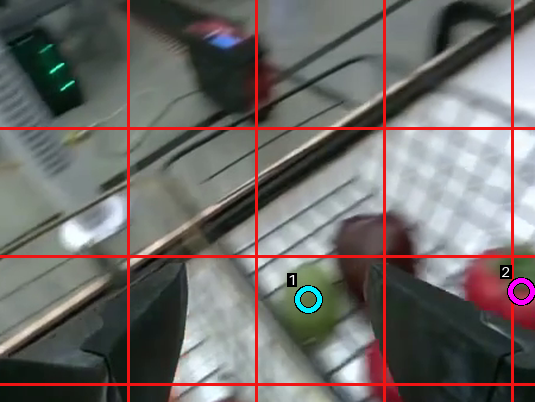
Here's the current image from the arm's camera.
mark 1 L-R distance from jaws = 0.040m right.
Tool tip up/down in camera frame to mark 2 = Down.
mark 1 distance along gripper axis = 0.154m.
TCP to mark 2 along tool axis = 0.116m.
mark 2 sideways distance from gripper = 0.169m right.
